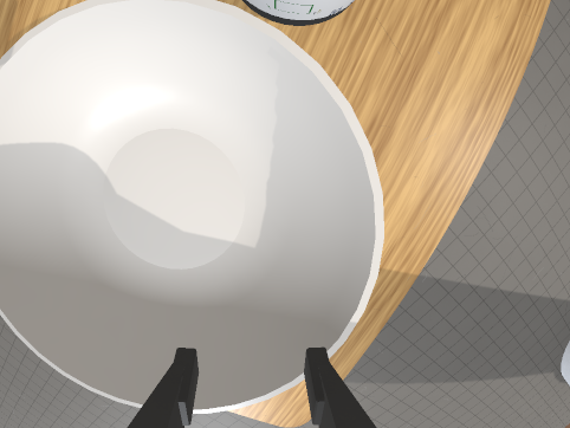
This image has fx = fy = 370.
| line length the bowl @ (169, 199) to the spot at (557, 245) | 21.8 cm |
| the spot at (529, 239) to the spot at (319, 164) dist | 13.6 cm |
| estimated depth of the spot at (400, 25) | 14.3 cm |
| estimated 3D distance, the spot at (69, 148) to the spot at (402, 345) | 20.4 cm |
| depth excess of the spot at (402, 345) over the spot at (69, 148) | 5.5 cm |
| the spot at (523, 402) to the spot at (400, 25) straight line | 28.0 cm |
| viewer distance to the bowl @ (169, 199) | 16.3 cm |
